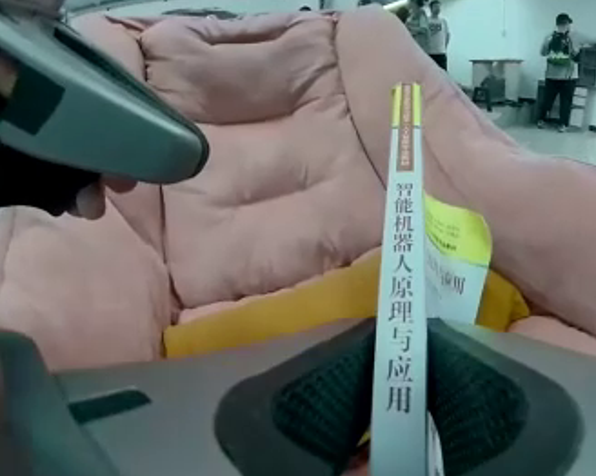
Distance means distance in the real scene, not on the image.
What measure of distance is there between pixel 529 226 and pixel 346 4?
90.54 inches

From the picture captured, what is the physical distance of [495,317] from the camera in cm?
23.7

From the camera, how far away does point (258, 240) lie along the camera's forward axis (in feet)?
1.448

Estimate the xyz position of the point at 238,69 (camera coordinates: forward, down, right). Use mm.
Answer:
(440, -279, -119)

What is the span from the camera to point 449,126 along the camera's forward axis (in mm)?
331

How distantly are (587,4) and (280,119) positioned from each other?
498.5cm

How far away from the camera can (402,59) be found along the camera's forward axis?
40.2 centimetres

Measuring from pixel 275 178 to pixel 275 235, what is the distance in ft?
0.316

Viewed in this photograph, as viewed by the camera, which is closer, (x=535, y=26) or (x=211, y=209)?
(x=211, y=209)

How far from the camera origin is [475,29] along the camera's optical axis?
343.0 cm

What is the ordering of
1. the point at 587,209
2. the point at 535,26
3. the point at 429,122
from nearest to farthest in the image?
the point at 587,209 → the point at 429,122 → the point at 535,26

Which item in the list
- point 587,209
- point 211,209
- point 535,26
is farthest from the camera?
point 535,26

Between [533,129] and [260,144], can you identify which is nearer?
[260,144]

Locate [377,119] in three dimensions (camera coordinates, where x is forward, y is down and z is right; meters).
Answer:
(0.438, -0.208, 0.129)

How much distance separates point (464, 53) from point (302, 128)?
572.6 centimetres

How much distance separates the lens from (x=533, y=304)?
231mm

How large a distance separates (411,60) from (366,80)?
94 mm

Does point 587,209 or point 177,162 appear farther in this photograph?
point 587,209

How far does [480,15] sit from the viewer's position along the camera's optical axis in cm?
317.3

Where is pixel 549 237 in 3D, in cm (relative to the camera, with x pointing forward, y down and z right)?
(19.0, 1.0, 23.5)

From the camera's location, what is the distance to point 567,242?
17.4 centimetres

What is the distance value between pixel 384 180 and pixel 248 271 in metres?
0.267

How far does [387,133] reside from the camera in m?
0.427
